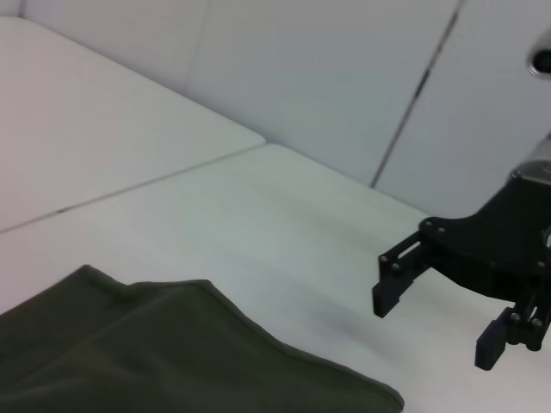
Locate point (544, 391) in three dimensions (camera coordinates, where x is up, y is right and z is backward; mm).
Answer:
(-170, 257, -494)

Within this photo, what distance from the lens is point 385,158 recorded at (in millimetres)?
853

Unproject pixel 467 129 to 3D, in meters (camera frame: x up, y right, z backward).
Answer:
(0.121, 0.296, -0.793)

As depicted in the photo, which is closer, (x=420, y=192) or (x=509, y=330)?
(x=509, y=330)

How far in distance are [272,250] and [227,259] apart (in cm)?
6.5

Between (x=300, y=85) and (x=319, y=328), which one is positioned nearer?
(x=319, y=328)

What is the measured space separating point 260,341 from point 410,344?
15.6 centimetres

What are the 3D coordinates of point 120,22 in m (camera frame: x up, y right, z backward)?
(0.345, -0.274, -0.972)

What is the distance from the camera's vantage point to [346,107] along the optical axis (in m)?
0.853

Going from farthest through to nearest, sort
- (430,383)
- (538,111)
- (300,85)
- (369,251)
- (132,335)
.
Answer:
(300,85), (538,111), (369,251), (430,383), (132,335)

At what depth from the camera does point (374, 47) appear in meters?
0.810

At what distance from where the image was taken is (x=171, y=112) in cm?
85.0

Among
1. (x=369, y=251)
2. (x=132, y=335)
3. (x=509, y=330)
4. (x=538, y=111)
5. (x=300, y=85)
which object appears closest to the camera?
(x=509, y=330)

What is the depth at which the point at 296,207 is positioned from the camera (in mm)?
686

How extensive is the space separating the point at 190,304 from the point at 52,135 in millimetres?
318

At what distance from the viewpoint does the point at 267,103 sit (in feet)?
2.972

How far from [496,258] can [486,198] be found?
53.0 cm

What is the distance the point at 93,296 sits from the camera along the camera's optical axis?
39.5 cm

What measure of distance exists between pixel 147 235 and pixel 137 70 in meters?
0.580

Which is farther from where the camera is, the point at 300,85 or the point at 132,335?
the point at 300,85

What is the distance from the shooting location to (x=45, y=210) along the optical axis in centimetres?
47.8

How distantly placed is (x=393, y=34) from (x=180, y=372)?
24.61 inches

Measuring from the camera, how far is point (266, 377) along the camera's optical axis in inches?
15.06
